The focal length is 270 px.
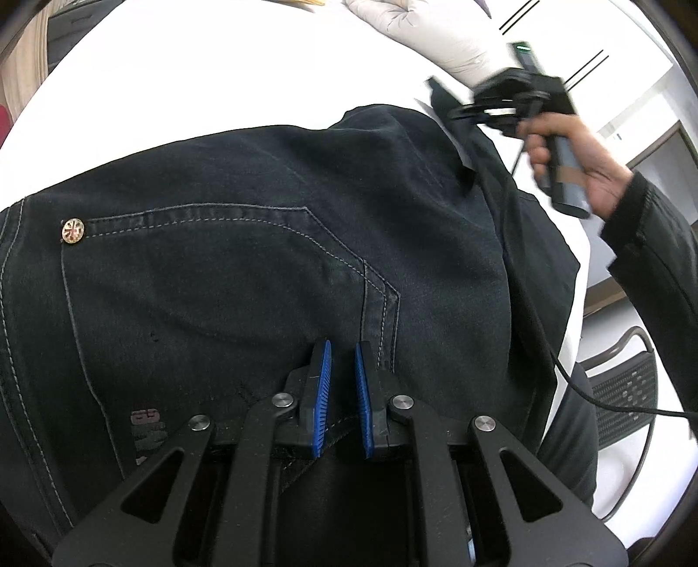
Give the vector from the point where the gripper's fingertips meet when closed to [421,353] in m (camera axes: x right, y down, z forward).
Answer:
(0.046, 0.006, 0.017)

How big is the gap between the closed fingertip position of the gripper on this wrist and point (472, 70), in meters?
1.163

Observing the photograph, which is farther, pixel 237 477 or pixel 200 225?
pixel 200 225

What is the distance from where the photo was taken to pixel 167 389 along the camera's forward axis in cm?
8.6

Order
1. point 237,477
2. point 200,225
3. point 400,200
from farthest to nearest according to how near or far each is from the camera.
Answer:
point 400,200, point 200,225, point 237,477

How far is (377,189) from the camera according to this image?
16.4cm

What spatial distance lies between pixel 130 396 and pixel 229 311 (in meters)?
0.059

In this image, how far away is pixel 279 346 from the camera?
0.119 m

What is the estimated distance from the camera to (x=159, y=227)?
0.106 m

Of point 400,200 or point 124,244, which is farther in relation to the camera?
point 400,200

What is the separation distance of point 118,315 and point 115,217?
0.051m

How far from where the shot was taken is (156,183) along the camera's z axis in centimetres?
11.0

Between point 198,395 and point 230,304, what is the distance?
43mm

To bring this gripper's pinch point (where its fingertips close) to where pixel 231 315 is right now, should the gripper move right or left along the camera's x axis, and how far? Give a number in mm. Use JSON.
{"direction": "left", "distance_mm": 48}

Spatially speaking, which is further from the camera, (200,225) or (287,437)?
(200,225)

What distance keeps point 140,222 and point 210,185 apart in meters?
0.041

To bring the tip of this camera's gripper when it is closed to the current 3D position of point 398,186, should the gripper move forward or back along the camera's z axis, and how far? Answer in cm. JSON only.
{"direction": "forward", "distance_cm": 3.5}

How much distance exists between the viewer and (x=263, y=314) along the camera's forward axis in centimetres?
11.9

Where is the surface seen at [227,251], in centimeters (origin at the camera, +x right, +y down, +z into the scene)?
(-5.3, -1.5, 11.6)

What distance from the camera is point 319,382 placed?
98 millimetres

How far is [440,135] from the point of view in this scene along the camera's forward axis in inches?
7.96

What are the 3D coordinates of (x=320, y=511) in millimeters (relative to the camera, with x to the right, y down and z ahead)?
(-11, 111, 96)

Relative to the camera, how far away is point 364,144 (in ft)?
0.525

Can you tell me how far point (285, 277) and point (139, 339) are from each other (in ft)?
0.243

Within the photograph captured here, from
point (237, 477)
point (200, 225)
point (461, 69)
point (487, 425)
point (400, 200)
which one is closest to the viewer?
point (237, 477)

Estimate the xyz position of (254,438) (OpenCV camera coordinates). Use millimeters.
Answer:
(-25, 44, 65)

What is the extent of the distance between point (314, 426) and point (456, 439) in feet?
0.151
